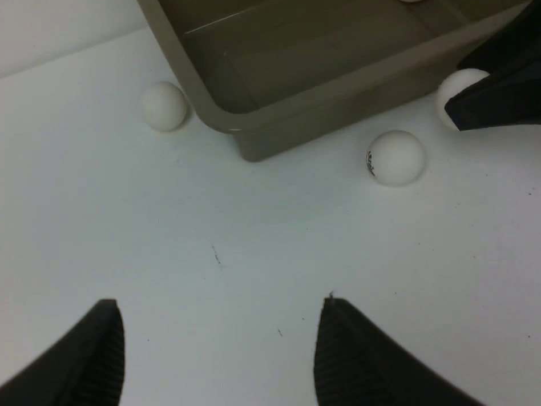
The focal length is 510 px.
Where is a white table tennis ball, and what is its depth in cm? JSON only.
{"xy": [396, 153], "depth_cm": 37.2}
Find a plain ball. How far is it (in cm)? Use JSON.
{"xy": [465, 76], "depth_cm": 33.4}
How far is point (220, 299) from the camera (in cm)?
36.7
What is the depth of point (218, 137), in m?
0.44
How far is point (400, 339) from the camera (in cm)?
34.0
